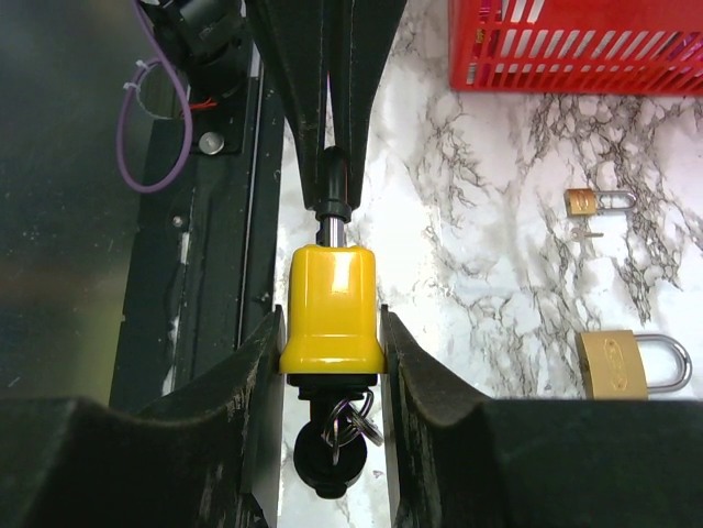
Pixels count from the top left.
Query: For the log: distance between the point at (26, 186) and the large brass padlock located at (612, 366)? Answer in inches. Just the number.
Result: 26.2
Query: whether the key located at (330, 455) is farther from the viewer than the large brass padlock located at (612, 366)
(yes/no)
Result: No.
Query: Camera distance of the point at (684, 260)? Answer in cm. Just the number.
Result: 44.5
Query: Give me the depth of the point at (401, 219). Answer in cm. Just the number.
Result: 47.2
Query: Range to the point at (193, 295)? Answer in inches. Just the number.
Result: 18.0
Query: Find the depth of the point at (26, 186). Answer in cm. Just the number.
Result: 50.5
